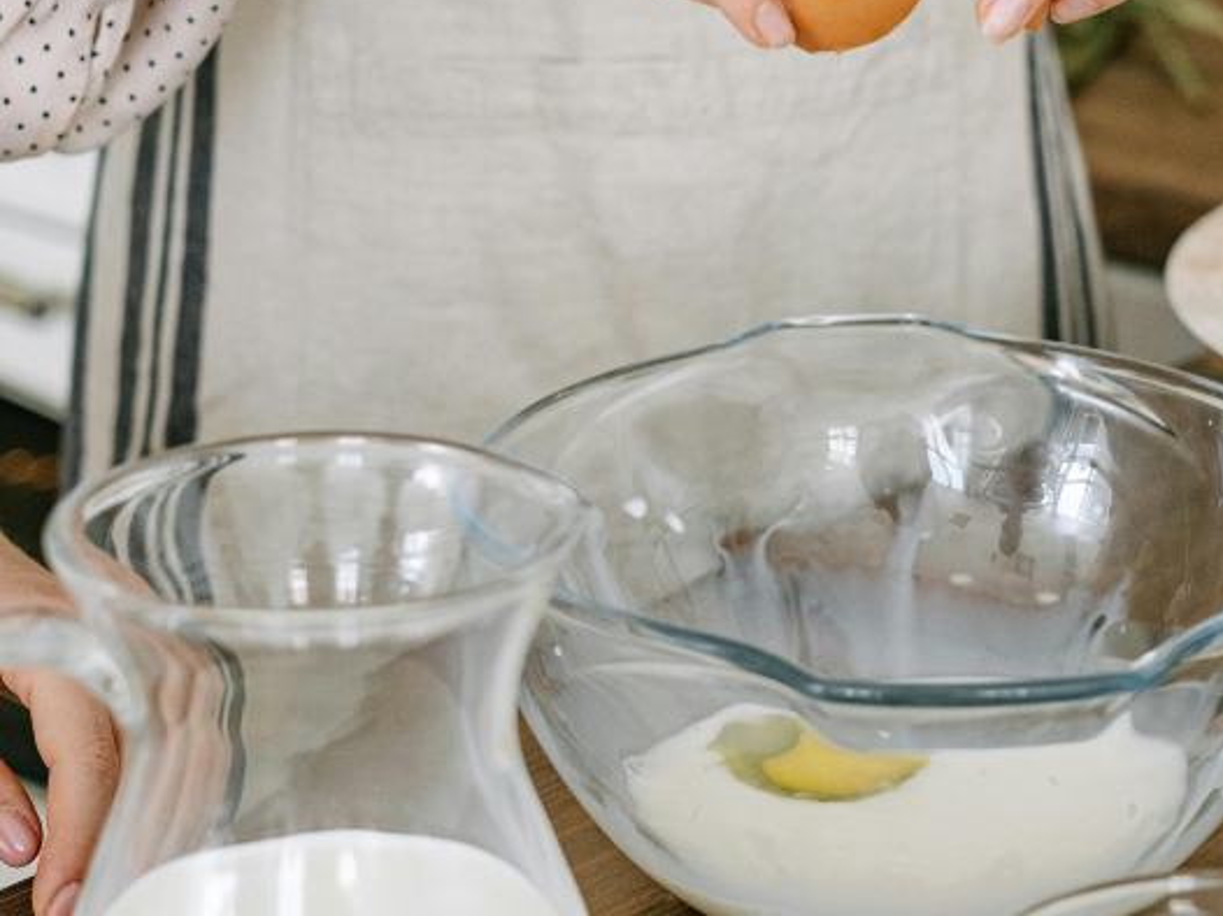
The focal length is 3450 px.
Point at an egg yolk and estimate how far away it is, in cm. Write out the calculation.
Position in the image: (807, 761)
Endpoints: (714, 745), (919, 770)
Size in pixels = √((919 - 714)² + (770 - 745)²) = 207 px
Actual size ≈ 4.8 cm
Depth = focal length · actual size / size in pixels = 3450 · 4.8 / 207 = 80.0 cm
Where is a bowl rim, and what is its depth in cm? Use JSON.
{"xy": [1028, 684], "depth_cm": 76.4}
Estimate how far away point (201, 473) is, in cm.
74.3
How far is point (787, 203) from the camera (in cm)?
126.6
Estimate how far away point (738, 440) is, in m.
0.96
